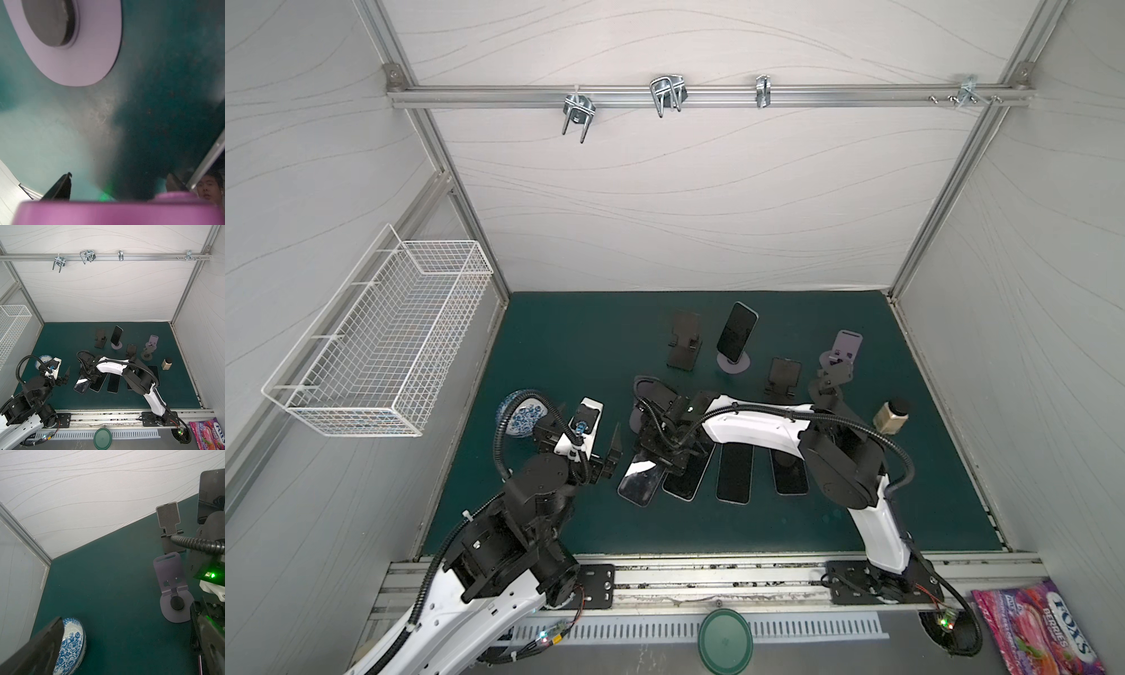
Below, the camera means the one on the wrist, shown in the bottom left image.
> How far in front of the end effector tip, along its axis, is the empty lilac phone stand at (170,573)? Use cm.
18.2 centimeters.
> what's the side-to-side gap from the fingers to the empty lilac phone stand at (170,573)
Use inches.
Right 3.5 inches.
